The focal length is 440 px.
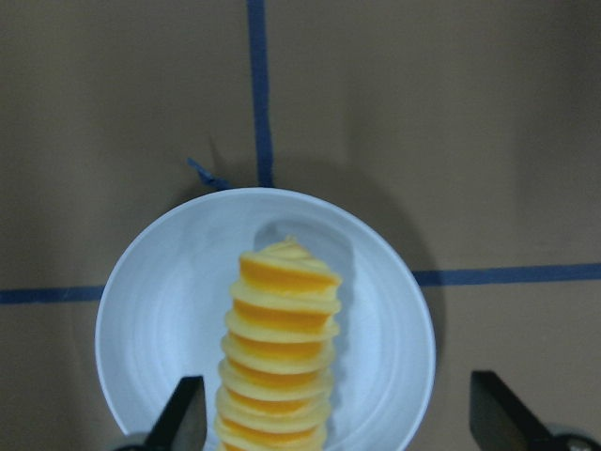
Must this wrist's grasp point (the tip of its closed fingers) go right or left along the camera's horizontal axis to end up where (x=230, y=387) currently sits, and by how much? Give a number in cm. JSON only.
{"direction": "left", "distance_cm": 5.1}

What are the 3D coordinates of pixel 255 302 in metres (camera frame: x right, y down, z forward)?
(-0.024, 0.040, 0.228)

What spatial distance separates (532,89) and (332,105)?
0.109 metres

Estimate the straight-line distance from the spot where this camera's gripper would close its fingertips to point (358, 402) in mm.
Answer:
132

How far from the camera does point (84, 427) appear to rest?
0.304 m

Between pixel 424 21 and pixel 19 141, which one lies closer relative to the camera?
pixel 424 21

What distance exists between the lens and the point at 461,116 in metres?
0.244

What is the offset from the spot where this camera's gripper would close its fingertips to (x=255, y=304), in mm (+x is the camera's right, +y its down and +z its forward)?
(-36, -16, 67)

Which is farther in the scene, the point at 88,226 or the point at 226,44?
the point at 88,226

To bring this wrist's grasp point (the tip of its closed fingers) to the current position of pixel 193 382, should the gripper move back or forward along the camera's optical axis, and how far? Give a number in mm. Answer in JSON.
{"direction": "back", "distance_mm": 22}

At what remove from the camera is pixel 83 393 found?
0.300m

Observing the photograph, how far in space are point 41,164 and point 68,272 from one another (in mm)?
70

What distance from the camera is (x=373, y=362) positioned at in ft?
0.892

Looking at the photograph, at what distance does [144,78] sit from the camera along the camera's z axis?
0.256m

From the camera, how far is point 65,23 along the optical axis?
254mm

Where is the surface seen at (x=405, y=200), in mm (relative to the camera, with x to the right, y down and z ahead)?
(60, -15, 256)

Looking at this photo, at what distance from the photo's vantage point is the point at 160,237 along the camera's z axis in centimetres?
25.0

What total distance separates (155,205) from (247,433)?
5.66 inches

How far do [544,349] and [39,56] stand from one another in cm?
35.0

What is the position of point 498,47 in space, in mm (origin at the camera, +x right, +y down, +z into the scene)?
(106, -96, 236)

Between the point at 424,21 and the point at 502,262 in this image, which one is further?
the point at 502,262

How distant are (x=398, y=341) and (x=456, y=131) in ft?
0.417

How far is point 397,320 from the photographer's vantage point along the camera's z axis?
0.258m

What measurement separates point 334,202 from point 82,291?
0.175m

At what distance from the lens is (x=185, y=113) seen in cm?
25.7
